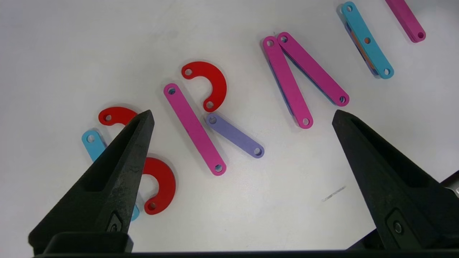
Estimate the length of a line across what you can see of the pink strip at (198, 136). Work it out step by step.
Actual span ≈ 13.1 cm
Edges: (167, 84), (221, 174)
Span in the image = √((221 − 167)² + (174 − 84)²) = 105 px
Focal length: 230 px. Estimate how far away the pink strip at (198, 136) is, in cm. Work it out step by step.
Depth = focal length × actual span ÷ span in the image = 230 × 13.1 ÷ 105 = 28.7 cm
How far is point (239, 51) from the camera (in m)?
0.31
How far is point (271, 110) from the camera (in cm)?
30.9
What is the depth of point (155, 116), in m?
0.29
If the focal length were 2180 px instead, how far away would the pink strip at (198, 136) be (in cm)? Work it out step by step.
Depth = focal length × actual span ÷ span in the image = 2180 × 13.1 ÷ 105 = 272.0 cm
